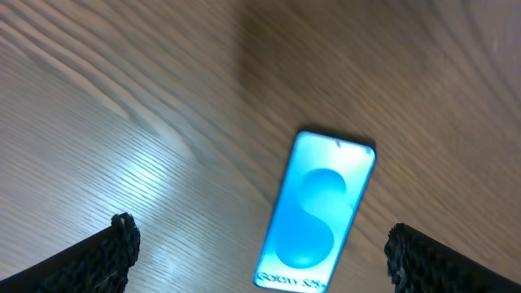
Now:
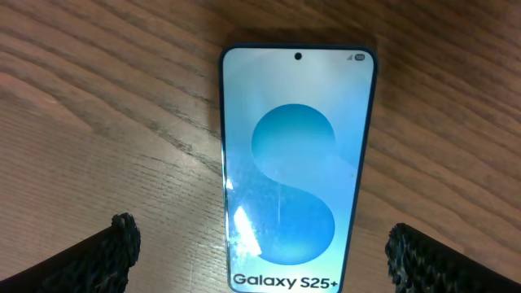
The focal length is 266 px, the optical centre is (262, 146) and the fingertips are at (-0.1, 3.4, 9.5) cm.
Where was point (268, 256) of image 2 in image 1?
[285, 260]
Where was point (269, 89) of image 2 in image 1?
[318, 158]
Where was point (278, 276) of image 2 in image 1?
[288, 276]
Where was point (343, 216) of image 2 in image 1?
[340, 239]
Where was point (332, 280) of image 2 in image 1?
[322, 283]
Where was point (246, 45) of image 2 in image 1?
[313, 133]
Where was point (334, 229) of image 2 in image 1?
[332, 247]
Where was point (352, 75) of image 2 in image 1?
[362, 160]
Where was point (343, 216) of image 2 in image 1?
[339, 239]
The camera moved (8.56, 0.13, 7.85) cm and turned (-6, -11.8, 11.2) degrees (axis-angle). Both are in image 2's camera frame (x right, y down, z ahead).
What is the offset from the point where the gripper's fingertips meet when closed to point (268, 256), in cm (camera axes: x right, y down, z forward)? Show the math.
In image 1: (285, 260)
Lens distortion: small
Corrected for the turn = (285, 260) rotated by (6, 11.8, -11.2) degrees = (359, 221)
Disparity in x = 359 − 268 = 91 px
Pixels from centre = 359 − 262 = 97 px
Depth = (focal length × move right − pixels from centre × move ahead) ÷ disparity = (266 × 8.56 − 97 × 7.85) ÷ 91 = (2276.96 − 761.45) ÷ 91 = 1515.51 ÷ 91 = 16.7 cm
Right of the camera = (x − centre x) × depth ÷ focal length = (268 − 262) × 16.7 ÷ 266 = 0.4 cm
Down from the camera = (y − centre y) × depth ÷ focal length = (256 − 146) × 16.7 ÷ 266 = 6.9 cm
Offset = (right, down, depth) − fingertips = (0.4, 6.9, 16.7) − (-0.1, 3.4, 9.5) = (0.5, 3.5, 7.2) cm
Between the fingers? no
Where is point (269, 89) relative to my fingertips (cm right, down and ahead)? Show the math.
In image 1: (318, 158)
Lens distortion: small
Corrected for the turn = (318, 158) rotated by (6, 11.8, -11.2) degrees = (377, 113)
Disparity in x = 377 − 269 = 108 px
Pixels from centre = 377 − 262 = 115 px
Depth = (focal length × move right − pixels from centre × move ahead) ÷ disparity = (266 × 8.56 − 115 × 7.85) ÷ 108 = (2276.96 − 902.75) ÷ 108 = 1374.21 ÷ 108 = 12.7 cm
Right of the camera = (x − centre x) × depth ÷ focal length = (269 − 262) × 12.7 ÷ 266 = 0.3 cm
Down from the camera = (y − centre y) × depth ÷ focal length = (89 − 146) × 12.7 ÷ 266 = -2.7 cm
Offset = (right, down, depth) − fingertips = (0.3, -2.7, 12.7) − (-0.1, 3.4, 9.5) = (0.4, -6.1, 3.2) cm
Between the fingers? no
